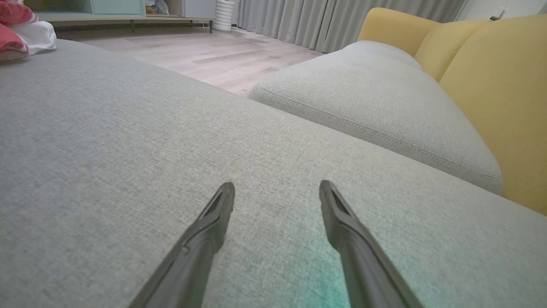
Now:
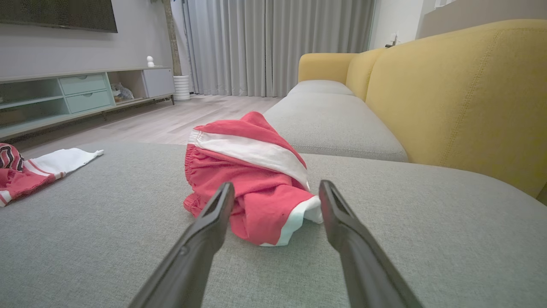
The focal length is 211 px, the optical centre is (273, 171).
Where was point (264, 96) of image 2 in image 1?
[312, 48]
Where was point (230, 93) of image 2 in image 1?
[275, 35]
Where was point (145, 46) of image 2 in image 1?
out of view
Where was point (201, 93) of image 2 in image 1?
[244, 27]
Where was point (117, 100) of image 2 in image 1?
[149, 11]
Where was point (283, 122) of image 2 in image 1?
[329, 77]
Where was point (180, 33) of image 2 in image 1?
out of view
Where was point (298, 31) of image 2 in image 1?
out of view
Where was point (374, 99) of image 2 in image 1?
[457, 84]
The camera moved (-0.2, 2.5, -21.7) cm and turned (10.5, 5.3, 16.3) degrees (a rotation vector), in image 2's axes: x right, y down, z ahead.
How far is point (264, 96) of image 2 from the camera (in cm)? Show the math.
Match in image 1: (312, 48)
Lens distortion: small
Without the rotation = (312, 48) rotated by (-10.5, -5.3, -16.3) degrees = (262, 93)
Parallax in y = 93 - 96 = -3 px, too small to triangulate
Depth ~ 369.8 cm
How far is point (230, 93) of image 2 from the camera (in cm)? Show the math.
Match in image 1: (275, 35)
Lens distortion: small
Without the rotation = (275, 35) rotated by (-10.5, -5.3, -16.3) degrees = (226, 90)
Parallax in x = 226 - 230 = -4 px, too small to triangulate
Depth ~ 378.6 cm
